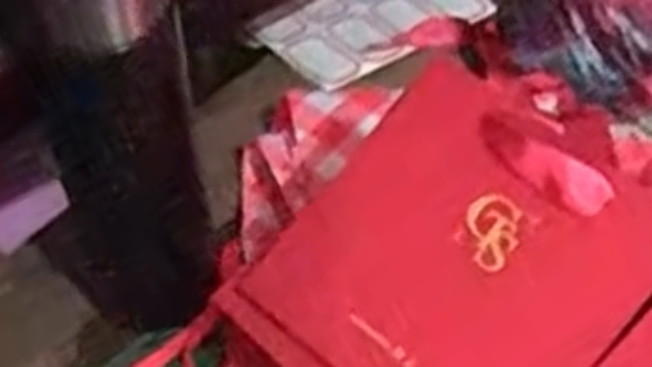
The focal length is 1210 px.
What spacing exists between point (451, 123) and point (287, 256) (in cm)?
9.2

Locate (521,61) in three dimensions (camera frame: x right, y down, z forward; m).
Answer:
(0.114, -0.071, 0.717)

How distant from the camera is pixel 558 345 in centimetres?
49.3

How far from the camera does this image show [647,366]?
478 millimetres

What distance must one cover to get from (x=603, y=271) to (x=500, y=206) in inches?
2.03

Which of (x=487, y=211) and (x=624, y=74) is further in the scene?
(x=624, y=74)

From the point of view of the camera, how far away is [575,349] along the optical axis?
49.0cm

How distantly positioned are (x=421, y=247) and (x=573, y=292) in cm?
6.7

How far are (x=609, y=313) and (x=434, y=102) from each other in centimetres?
11.9

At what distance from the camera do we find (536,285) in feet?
1.654

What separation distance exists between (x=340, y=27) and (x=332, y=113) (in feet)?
0.379

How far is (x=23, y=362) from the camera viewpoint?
0.587m

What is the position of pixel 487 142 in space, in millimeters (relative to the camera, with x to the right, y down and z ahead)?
(69, -18, 523)

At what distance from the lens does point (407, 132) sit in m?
0.532

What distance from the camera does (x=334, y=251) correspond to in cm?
52.2

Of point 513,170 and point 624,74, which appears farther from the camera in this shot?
point 624,74

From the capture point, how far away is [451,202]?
519 millimetres

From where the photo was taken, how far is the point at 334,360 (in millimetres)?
514

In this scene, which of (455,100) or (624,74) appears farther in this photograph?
(624,74)

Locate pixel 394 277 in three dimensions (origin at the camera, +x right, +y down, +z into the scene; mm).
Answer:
(29, 40, 516)
